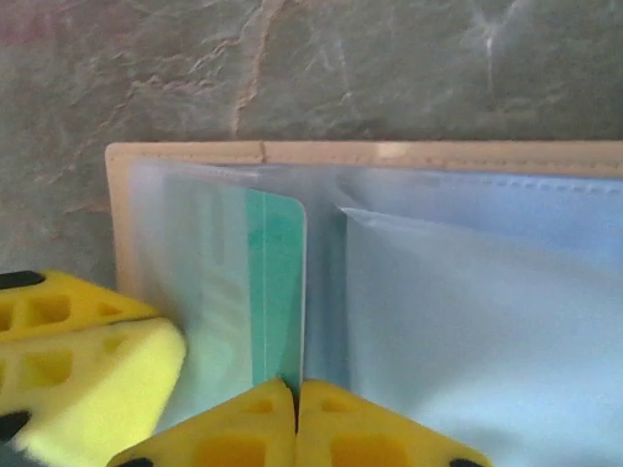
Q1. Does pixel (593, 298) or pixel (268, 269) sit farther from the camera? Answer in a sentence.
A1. Of the pair pixel (593, 298) and pixel (268, 269), the one farther out is pixel (268, 269).

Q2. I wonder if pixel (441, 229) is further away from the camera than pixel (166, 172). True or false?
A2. false

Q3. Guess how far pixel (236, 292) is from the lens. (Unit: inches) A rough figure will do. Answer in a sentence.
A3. In camera coordinates, pixel (236, 292) has a depth of 4 inches.

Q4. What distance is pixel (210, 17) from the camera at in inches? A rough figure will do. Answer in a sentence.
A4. From the lens, pixel (210, 17) is about 4 inches away.

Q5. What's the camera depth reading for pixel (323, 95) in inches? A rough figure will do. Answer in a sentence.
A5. Pixel (323, 95) lies at roughly 4 inches from the camera.

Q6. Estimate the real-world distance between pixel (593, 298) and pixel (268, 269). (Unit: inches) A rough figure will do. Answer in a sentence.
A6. Measured in 3D, the distance from pixel (593, 298) to pixel (268, 269) is 2 inches.

